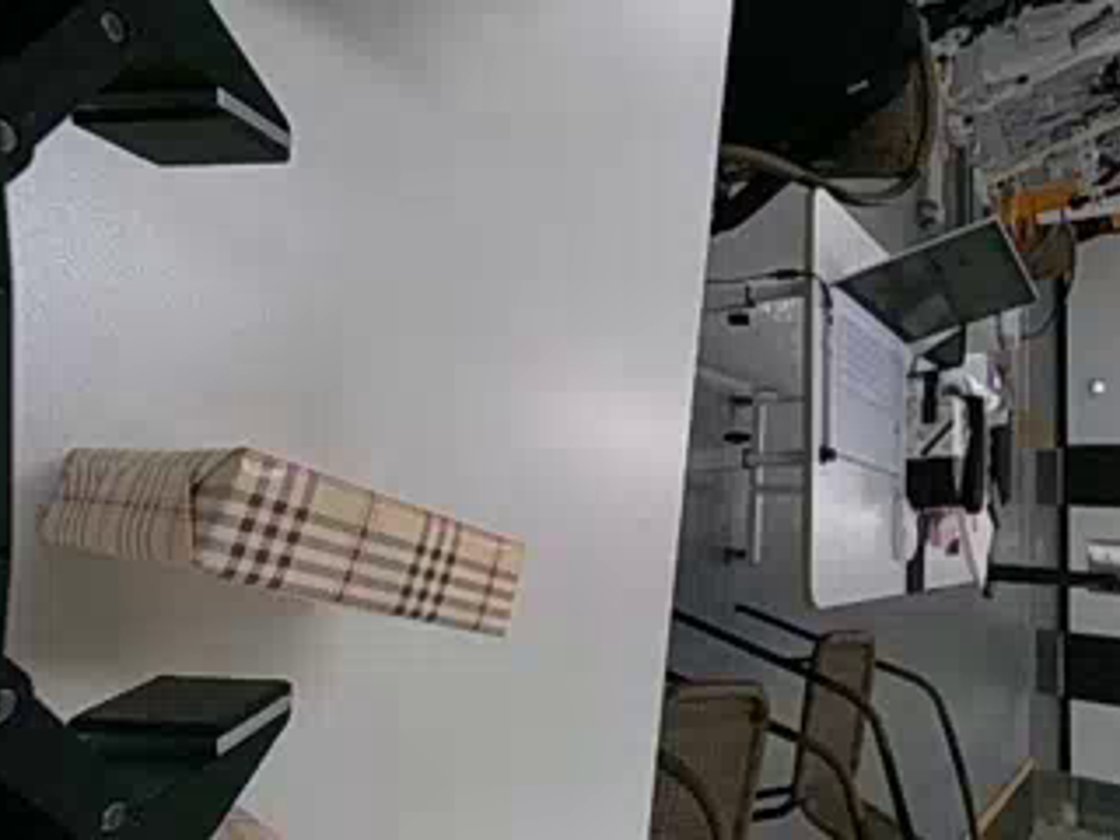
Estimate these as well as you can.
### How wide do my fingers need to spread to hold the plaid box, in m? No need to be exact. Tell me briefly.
About 0.03 meters, judging by the image.

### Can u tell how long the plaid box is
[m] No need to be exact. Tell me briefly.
close to 0.14 meters

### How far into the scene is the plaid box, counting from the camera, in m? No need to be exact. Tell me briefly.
0.17 meters or so.

